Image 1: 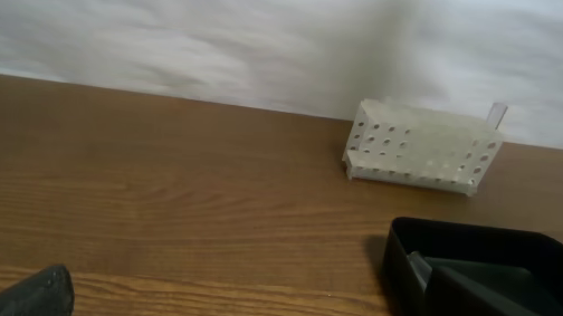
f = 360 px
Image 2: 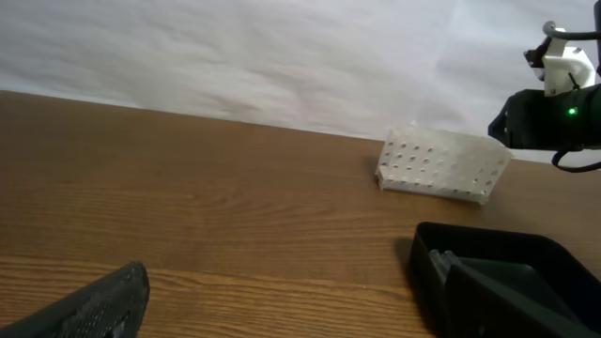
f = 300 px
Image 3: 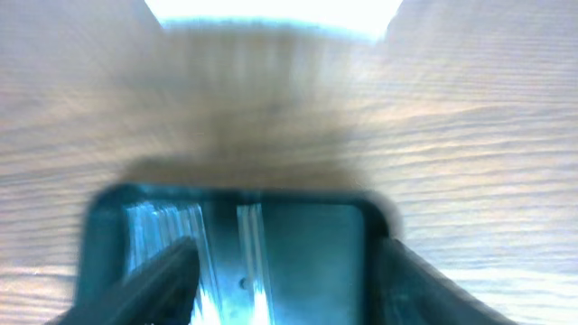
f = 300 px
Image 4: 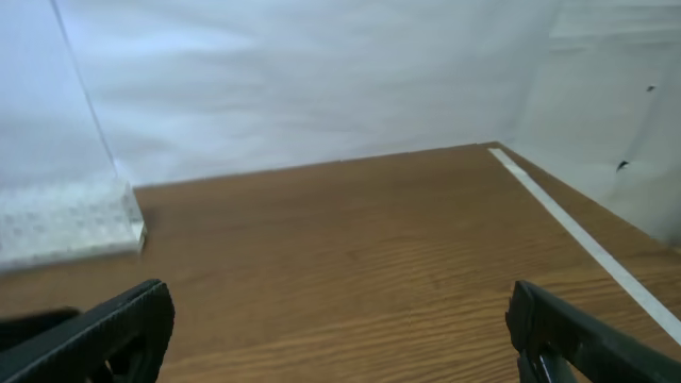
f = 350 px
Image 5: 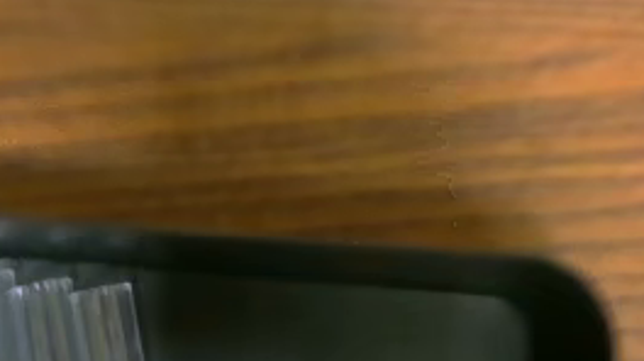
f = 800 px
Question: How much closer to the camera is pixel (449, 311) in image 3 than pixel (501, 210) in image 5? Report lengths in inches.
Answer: 7.0 inches

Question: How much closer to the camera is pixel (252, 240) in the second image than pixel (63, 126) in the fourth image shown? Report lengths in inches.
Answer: 7.7 inches

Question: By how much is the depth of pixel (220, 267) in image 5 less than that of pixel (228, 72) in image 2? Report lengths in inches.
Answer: 13.8 inches

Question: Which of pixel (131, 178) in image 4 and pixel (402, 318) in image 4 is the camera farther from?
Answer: pixel (131, 178) in image 4

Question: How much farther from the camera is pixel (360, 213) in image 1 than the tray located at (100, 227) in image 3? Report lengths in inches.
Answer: 9.7 inches

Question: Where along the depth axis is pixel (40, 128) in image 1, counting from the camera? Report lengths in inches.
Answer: 17.5 inches

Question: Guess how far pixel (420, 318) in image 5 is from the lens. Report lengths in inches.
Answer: 9.1 inches

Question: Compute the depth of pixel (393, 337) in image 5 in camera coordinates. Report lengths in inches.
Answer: 9.0 inches

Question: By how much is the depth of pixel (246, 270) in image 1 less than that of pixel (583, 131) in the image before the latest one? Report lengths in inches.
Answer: 18.0 inches

